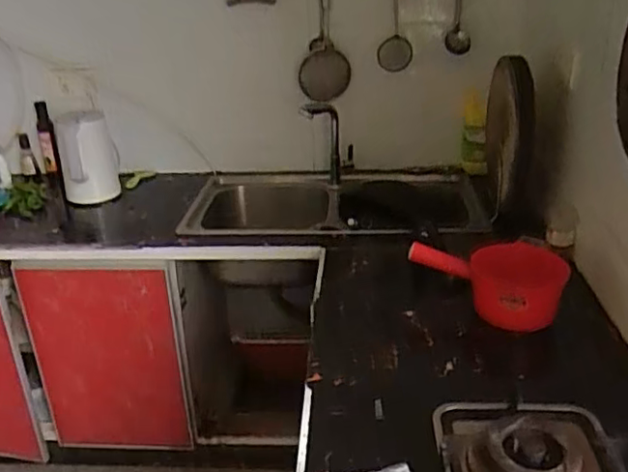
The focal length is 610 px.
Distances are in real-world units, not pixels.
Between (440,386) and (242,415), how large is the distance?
0.946 m

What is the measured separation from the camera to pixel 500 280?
1.026m

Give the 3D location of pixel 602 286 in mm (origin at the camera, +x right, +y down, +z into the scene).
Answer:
(556, 98, 1176)

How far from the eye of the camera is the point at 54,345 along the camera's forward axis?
5.265 ft

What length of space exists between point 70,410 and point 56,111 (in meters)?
0.852

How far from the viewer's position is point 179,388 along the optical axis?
1630 millimetres

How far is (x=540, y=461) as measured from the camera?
2.583 feet

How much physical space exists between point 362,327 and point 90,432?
39.55 inches

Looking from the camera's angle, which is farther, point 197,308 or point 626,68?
point 197,308

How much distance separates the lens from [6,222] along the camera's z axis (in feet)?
5.410

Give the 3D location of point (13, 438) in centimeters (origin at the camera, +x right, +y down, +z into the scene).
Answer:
(-83.7, 56.3, 169.6)

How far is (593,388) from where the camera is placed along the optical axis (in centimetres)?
91.2

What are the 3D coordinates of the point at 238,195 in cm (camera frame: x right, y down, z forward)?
(-22.3, -11.8, 179.1)

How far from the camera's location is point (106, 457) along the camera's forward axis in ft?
5.670

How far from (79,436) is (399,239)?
1064 mm

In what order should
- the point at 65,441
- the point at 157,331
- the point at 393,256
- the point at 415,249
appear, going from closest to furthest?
the point at 415,249, the point at 393,256, the point at 157,331, the point at 65,441

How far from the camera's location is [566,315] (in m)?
1.029

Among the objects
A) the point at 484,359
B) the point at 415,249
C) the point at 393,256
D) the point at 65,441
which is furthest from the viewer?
the point at 65,441

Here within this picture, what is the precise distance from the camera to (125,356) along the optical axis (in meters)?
1.598

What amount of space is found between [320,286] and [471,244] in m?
0.407

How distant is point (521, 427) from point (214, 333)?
106.1 centimetres

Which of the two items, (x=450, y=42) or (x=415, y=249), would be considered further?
(x=450, y=42)

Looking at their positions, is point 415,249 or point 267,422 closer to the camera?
point 415,249
